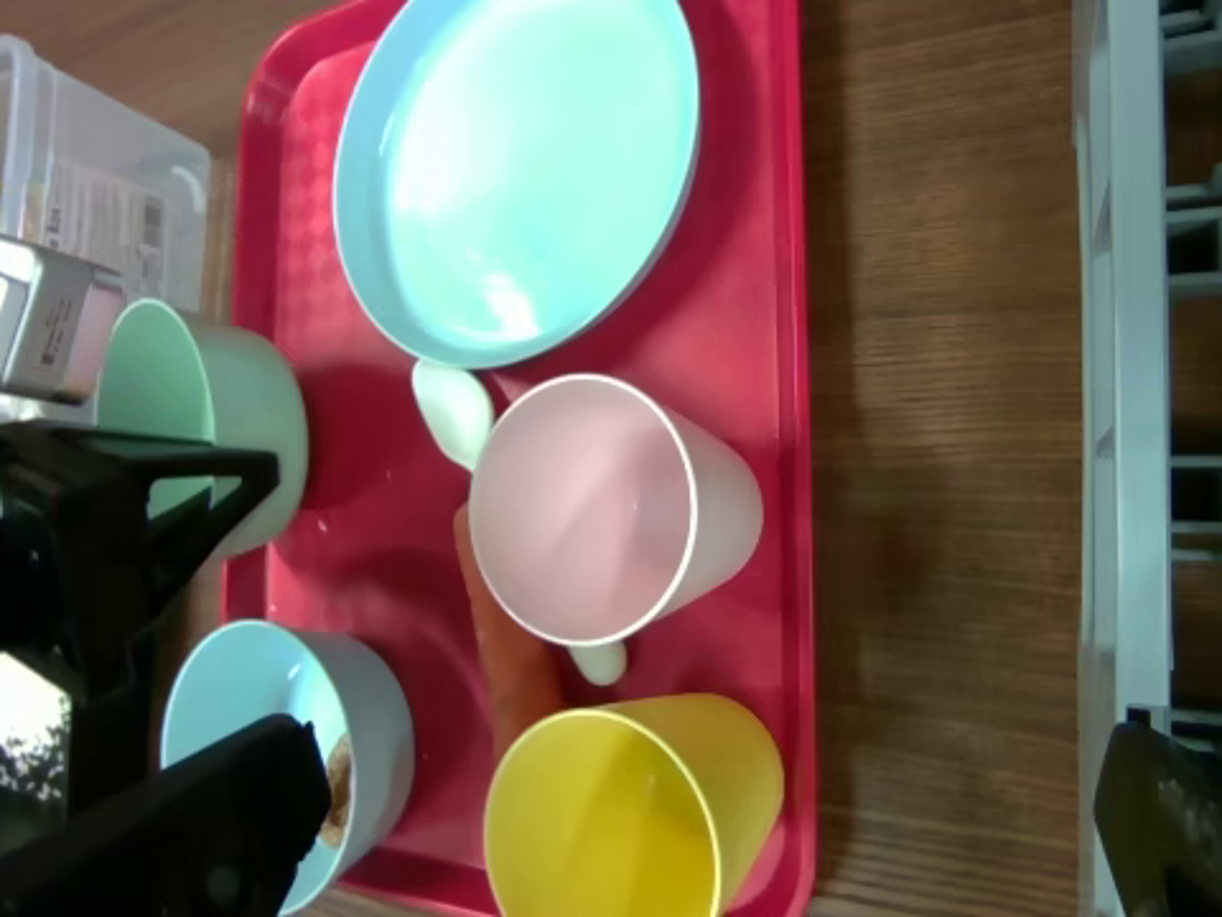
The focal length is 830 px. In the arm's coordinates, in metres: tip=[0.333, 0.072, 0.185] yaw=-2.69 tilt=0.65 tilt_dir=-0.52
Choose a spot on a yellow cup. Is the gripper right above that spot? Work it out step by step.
Yellow cup: pixel (640, 785)
Going straight down, the gripper lands at: (937, 615)
Offset right in the image ≈ -0.102 m
Offset up in the image ≈ -0.064 m
Image right, in the arm's axes = (cos(yaw), sin(yaw)) = (cos(-2.69), sin(-2.69)) = (-0.900, -0.436)
Image up, in the arm's axes = (-sin(yaw), cos(yaw)) = (0.436, -0.900)
Move = offset right × image right + offset up × image up = -0.102 × (-0.900, -0.436) + (-0.064) × (0.436, -0.900) = (0.064, 0.102) m
Target = tip + move = (0.333, 0.072) + (0.064, 0.102) = (0.397, 0.174) m
Length of the move = √(0.064² + 0.102²) = 0.120 m
Lined up (within 0.02 m)? 0.120 ≥ 0.02, so no
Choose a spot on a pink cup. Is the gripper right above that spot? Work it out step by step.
Pink cup: pixel (617, 497)
Going straight down, the gripper lands at: (937, 615)
Offset right in the image ≈ -0.109 m
Offset up in the image ≈ 0.039 m
Image right, in the arm's axes = (cos(yaw), sin(yaw)) = (cos(-2.69), sin(-2.69)) = (-0.900, -0.436)
Image up, in the arm's axes = (-sin(yaw), cos(yaw)) = (0.436, -0.900)
Move = offset right × image right + offset up × image up = -0.109 × (-0.900, -0.436) + 0.039 × (0.436, -0.900) = (0.115, 0.012) m
Target = tip + move = (0.333, 0.072) + (0.115, 0.012) = (0.448, 0.084) m
Length of the move = √(0.115² + 0.012²) = 0.116 m
Lined up (within 0.02 m)? 0.116 ≥ 0.02, so no
